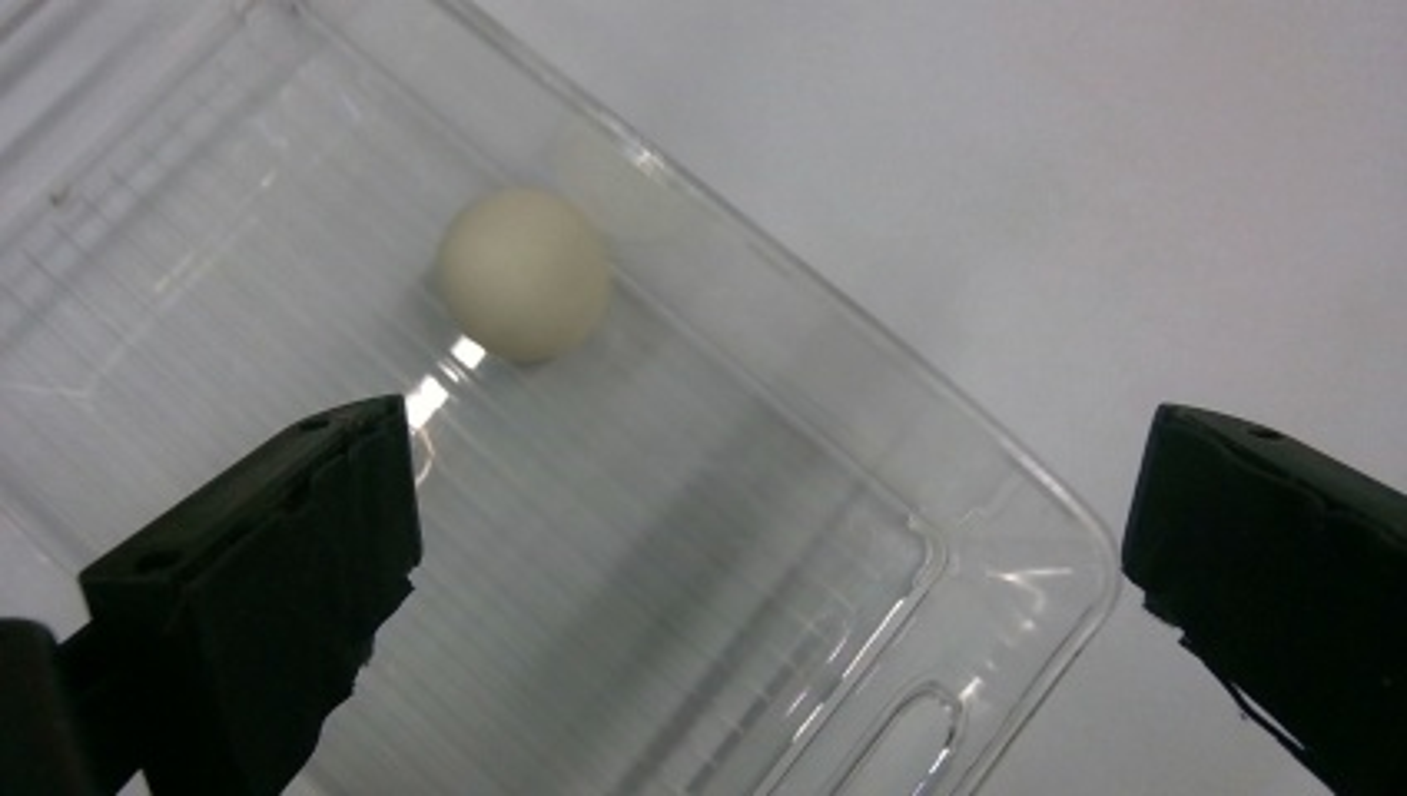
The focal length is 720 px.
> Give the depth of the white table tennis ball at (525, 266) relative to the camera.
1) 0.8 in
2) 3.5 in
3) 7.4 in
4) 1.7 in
3) 7.4 in
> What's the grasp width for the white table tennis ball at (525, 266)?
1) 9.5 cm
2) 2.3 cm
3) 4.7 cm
3) 4.7 cm
